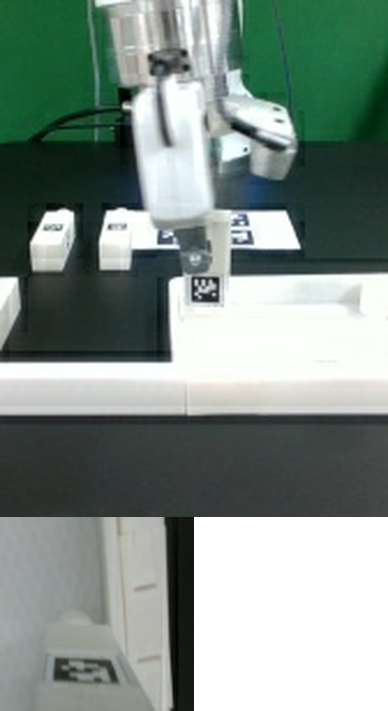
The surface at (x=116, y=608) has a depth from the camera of 155 millimeters.
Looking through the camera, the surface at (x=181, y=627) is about 186 millimeters away.
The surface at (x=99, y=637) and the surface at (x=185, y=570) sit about 73 millimeters from each other.
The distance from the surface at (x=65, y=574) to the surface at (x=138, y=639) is 47 millimeters.
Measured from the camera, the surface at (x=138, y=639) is 157 millimeters away.
